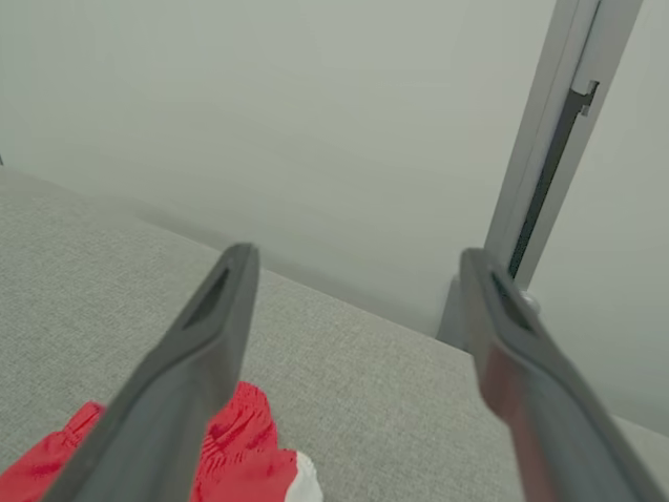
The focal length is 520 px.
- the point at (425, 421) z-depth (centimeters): 31.7
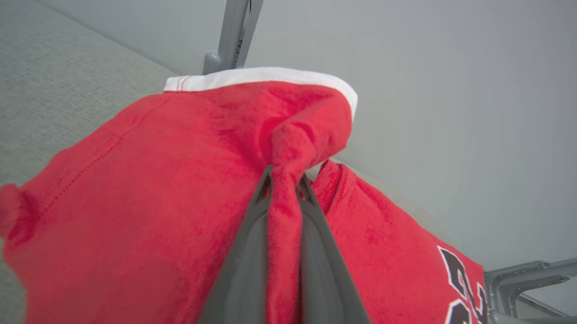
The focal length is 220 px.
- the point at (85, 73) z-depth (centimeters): 18.6
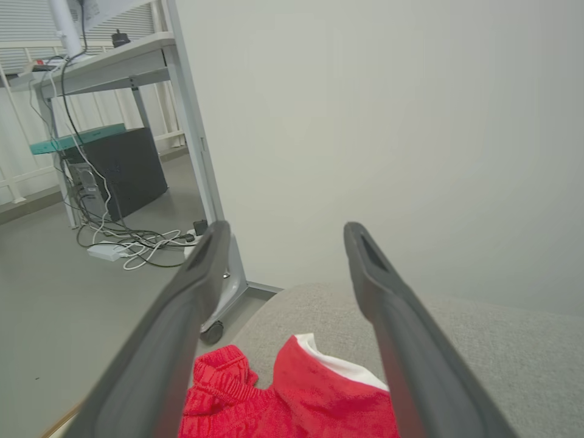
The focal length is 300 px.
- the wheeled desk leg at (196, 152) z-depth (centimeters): 80.1
